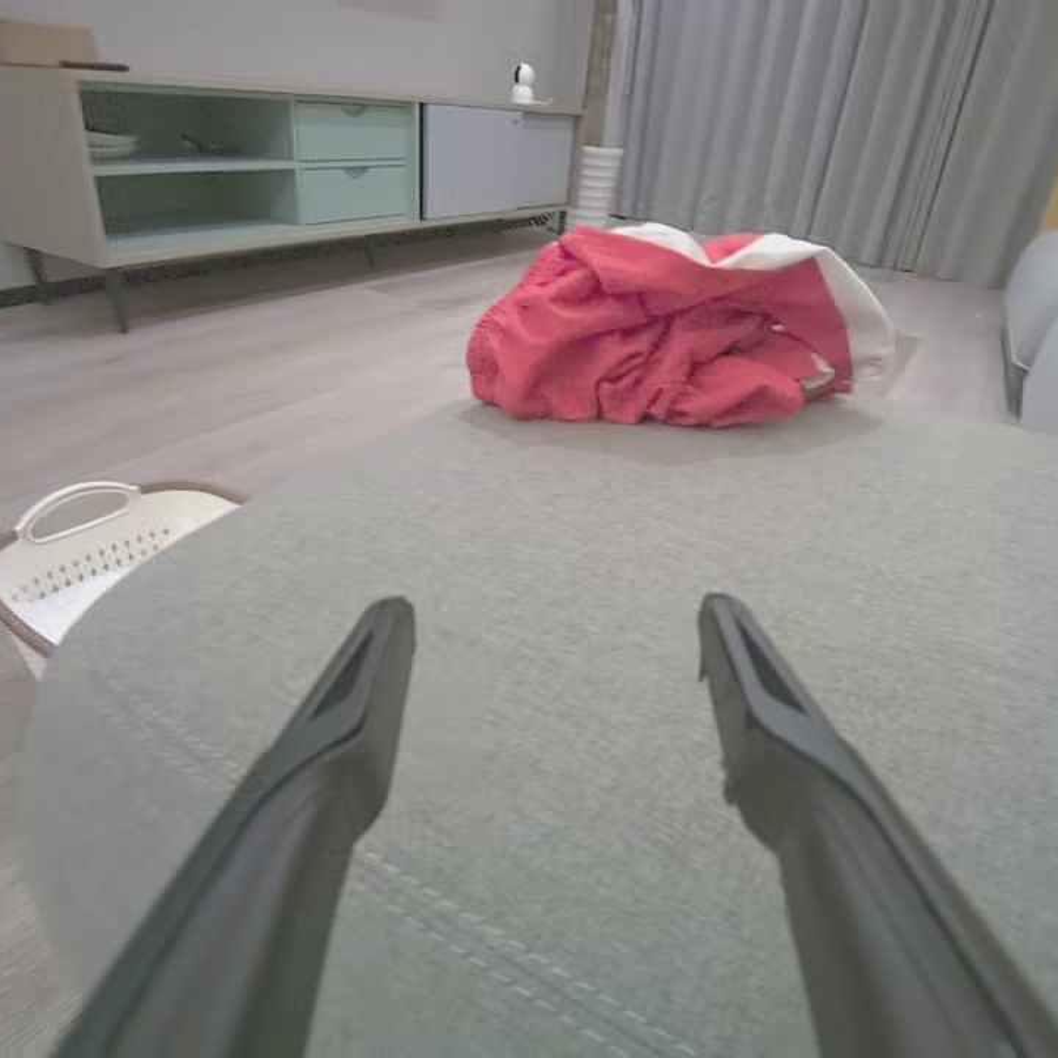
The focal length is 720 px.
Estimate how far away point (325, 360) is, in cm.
157.1
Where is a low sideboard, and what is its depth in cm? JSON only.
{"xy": [259, 162], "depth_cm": 176.2}
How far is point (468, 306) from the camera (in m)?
2.06
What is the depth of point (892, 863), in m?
0.07
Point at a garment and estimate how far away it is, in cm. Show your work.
Position in the image: (663, 325)
Opposite edges: (479, 319), (848, 336)
Size in pixels = √((848 − 479)² + (336 − 319)²) = 369 px
Real size ≈ 21.5 cm
Depth = focal length × real size ÷ size in pixels = 720 × 21.5 ÷ 369 = 42.0 cm
